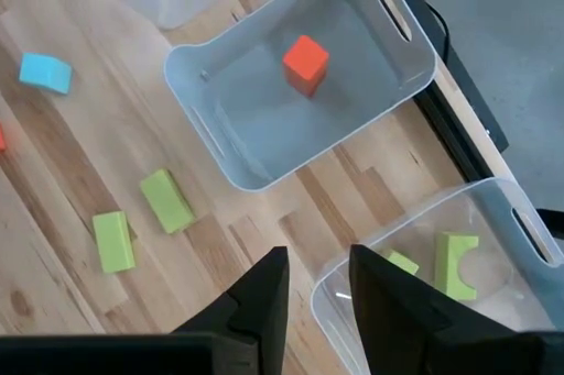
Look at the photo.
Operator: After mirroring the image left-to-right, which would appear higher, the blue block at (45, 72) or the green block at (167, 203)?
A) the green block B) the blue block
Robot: B
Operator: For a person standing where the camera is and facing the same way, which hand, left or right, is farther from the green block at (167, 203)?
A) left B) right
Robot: B
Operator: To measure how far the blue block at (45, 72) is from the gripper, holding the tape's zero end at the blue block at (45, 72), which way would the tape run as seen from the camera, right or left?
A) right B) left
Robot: A
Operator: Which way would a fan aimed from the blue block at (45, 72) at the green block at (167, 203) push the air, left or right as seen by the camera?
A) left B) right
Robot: B
